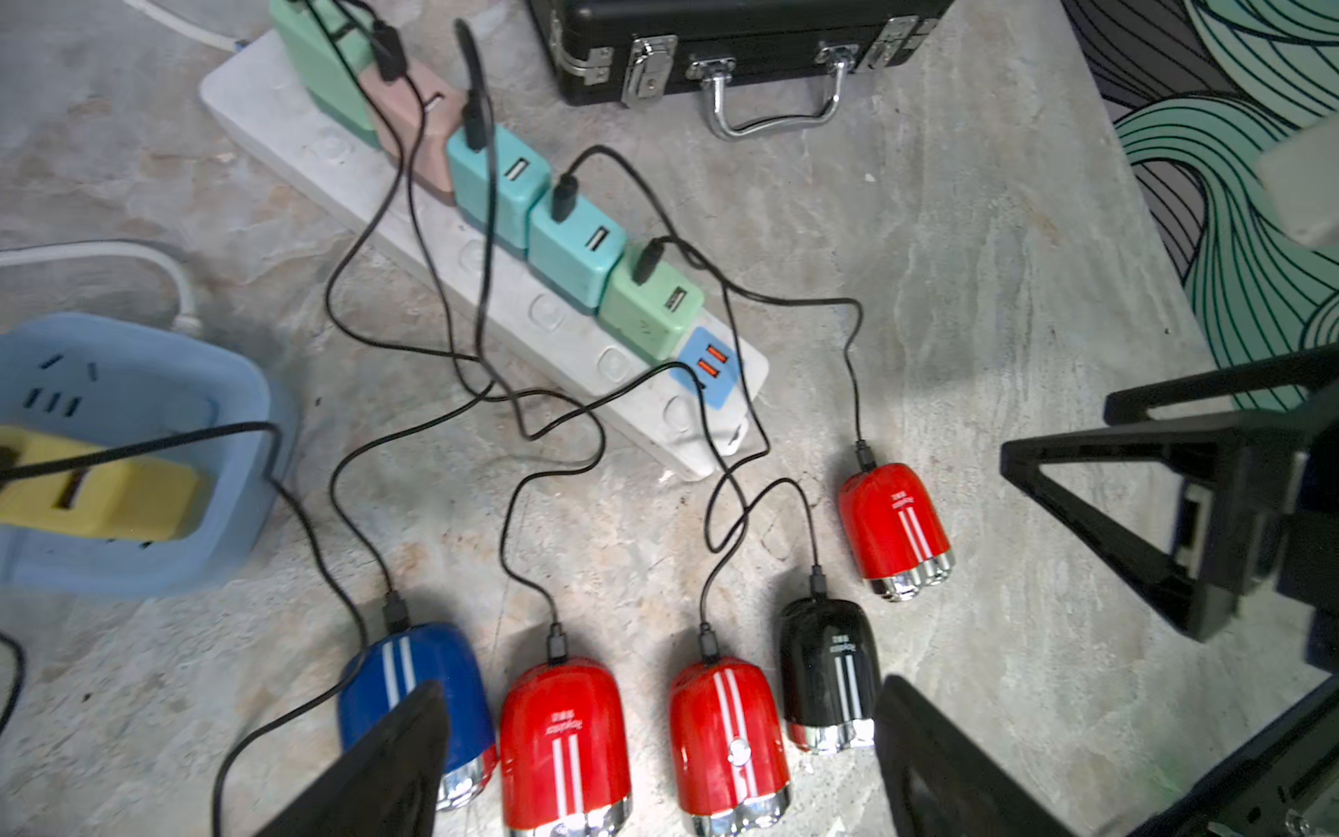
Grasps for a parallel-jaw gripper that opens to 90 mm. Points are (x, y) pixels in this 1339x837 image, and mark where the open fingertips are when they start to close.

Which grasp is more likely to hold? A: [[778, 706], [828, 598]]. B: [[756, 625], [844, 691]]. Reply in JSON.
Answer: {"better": "B", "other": "too_narrow"}

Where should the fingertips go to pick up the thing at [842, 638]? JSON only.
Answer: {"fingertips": [[759, 618], [868, 663]]}

